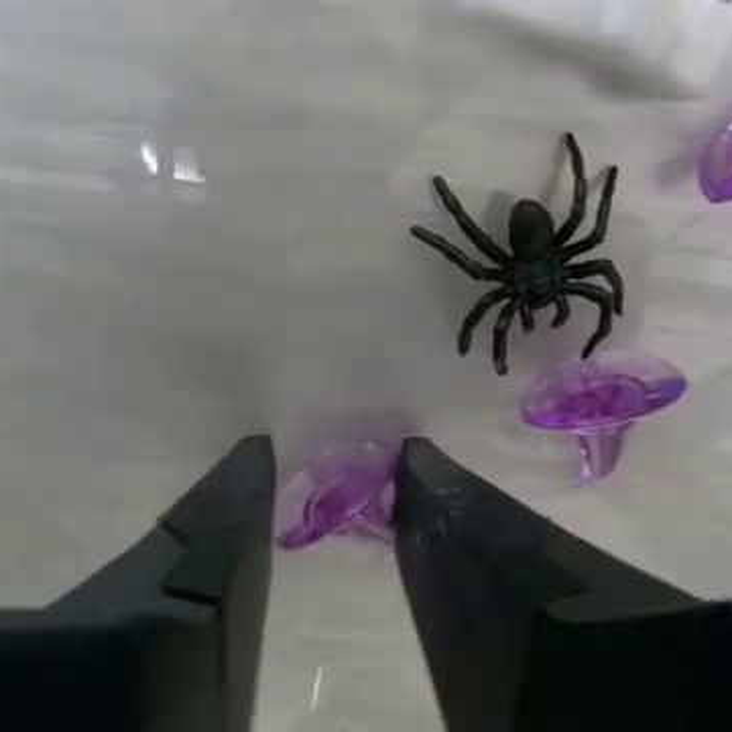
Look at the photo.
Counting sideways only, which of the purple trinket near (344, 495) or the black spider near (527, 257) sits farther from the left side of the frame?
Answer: the black spider
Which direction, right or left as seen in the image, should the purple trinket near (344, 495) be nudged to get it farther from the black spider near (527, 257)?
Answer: left
